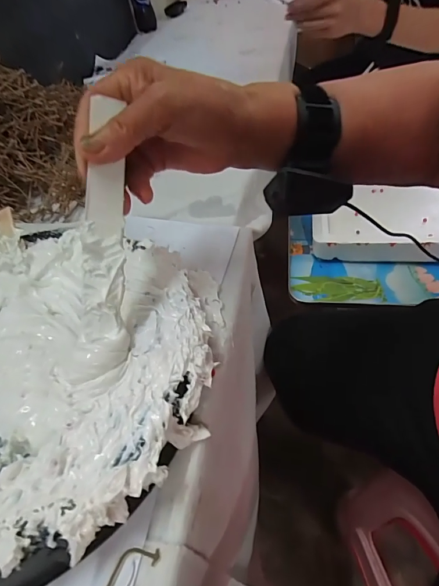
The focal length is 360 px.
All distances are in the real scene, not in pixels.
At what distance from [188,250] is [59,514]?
245 mm

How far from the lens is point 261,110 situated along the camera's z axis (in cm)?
24.6

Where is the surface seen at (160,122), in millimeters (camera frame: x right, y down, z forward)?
(-36, -107, 227)

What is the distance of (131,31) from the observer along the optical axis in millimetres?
1041

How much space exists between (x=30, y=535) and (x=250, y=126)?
0.271 m

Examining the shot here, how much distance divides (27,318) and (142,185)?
5.37 inches

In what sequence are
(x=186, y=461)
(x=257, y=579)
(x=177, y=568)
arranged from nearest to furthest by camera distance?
(x=177, y=568) → (x=186, y=461) → (x=257, y=579)

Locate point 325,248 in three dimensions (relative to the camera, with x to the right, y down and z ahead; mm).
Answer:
(188, -79, 625)

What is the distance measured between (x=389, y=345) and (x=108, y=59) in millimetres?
992

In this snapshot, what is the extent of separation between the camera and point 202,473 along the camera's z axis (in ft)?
0.791

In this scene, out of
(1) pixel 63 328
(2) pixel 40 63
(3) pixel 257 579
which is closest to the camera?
(1) pixel 63 328

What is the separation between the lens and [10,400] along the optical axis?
0.813 ft

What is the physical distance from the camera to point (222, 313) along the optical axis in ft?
1.033

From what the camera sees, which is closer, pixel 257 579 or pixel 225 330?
pixel 225 330

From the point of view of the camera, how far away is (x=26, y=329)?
0.280 meters

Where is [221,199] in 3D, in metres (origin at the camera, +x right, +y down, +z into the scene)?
(0.003, -0.116, 0.445)

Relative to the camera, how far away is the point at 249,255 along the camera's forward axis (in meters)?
0.390

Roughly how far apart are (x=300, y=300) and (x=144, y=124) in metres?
0.443

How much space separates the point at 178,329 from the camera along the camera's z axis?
0.860 ft

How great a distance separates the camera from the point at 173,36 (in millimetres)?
1065

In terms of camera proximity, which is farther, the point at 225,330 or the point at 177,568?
the point at 225,330

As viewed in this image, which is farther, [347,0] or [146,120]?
[347,0]

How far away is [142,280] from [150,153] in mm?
99
